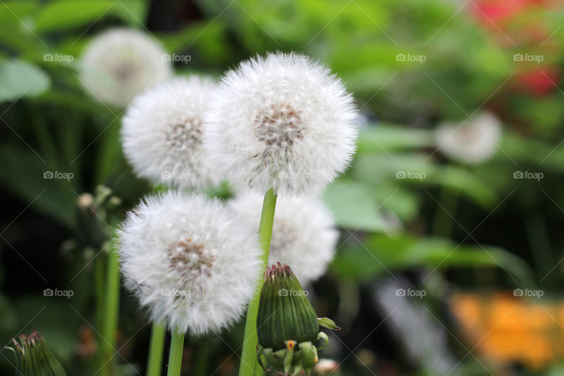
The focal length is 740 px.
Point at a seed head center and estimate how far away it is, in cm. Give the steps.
Pixel: (279, 125)
Edges: (256, 125), (302, 125)
Apparent span = 302 − 256 = 46 px
Real span ≈ 1.3 cm
Depth = focal length × real span ÷ apparent span = 740 × 1.3 ÷ 46 = 20.9 cm
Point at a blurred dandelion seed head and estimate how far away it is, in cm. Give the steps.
Pixel: (122, 65)
Edges: (80, 77), (163, 52)
Apparent span = √((163 − 80)² + (77 − 52)²) = 87 px
Real span ≈ 4.5 cm
Depth = focal length × real span ÷ apparent span = 740 × 4.5 ÷ 87 = 38.3 cm
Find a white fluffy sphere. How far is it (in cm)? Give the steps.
Pixel: (281, 124)
Edges: (205, 117), (356, 131)
Apparent span = √((356 − 205)² + (131 − 117)²) = 152 px
Real span ≈ 4.5 cm
Depth = focal length × real span ÷ apparent span = 740 × 4.5 ÷ 152 = 21.9 cm
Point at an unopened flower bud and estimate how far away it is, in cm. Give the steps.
Pixel: (284, 310)
Edges: (278, 262), (284, 347)
Apparent span = √((284 − 278)² + (347 − 262)²) = 85 px
Real span ≈ 2.4 cm
Depth = focal length × real span ÷ apparent span = 740 × 2.4 ÷ 85 = 20.9 cm
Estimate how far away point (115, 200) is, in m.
0.262
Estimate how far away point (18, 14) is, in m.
0.362
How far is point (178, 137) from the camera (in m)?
0.251
